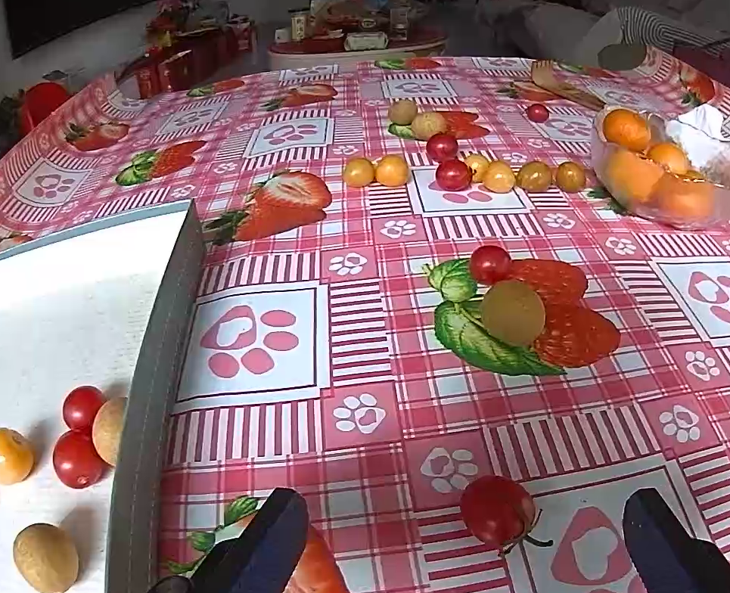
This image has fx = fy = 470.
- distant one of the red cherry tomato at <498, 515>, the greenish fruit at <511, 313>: greenish fruit
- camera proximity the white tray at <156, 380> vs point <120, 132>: white tray at <156, 380>
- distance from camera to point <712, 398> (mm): 157
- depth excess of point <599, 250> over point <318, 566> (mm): 108
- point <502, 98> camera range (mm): 450
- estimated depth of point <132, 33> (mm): 2679
